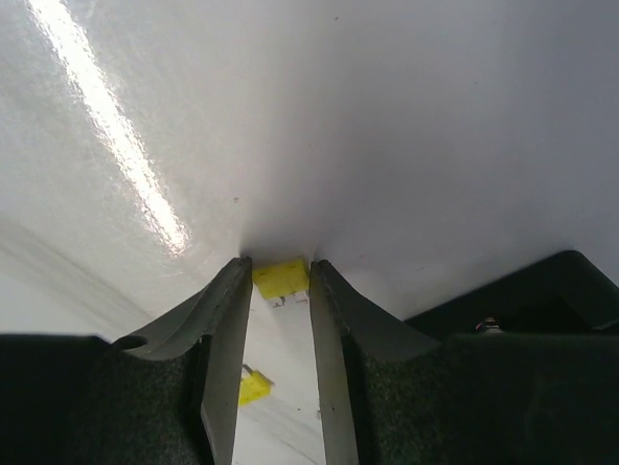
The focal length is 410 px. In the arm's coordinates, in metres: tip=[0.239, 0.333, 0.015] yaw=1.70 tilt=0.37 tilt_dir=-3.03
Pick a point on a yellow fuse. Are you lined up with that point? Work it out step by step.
Yellow fuse: pixel (278, 281)
Where the gripper would land: (271, 266)
Offset right in the picture ≈ 0.002 m
Offset up in the picture ≈ -0.006 m
Picture right, in the arm's axes = (cos(yaw), sin(yaw)) = (cos(1.70), sin(1.70)) = (-0.129, 0.992)
Picture up, in the arm's axes = (-sin(yaw), cos(yaw)) = (-0.992, -0.129)
Move = offset right × picture right + offset up × picture up = 0.002 × (-0.129, 0.992) + (-0.006) × (-0.992, -0.129) = (0.006, 0.003) m
Goal = tip + move = (0.239, 0.333) + (0.006, 0.003) = (0.245, 0.336) m
Length of the move = √(0.006² + 0.003²) = 0.007 m
Lined up (within 0.02 m)? 0.007 < 0.02, so yes
